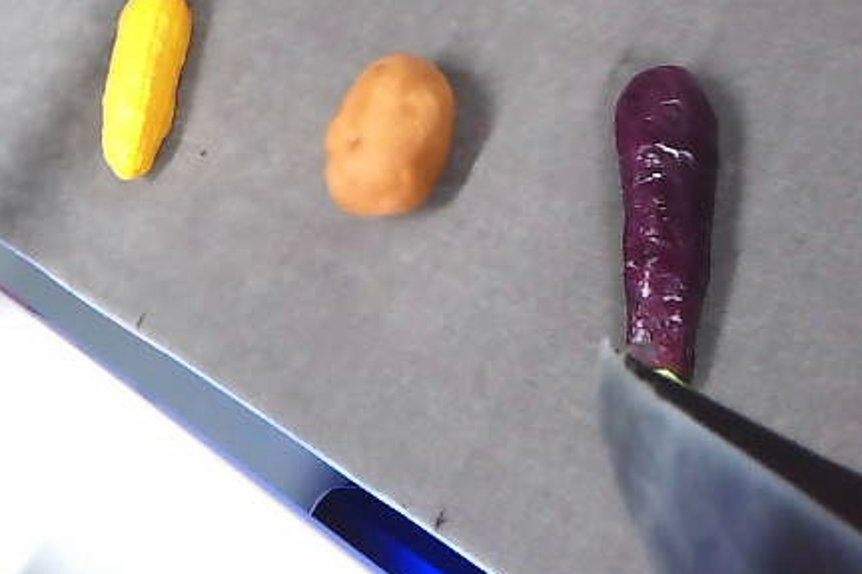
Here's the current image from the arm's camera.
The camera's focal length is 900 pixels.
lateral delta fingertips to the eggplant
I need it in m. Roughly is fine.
right: 0.16 meters

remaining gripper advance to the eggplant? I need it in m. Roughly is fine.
0.25 meters

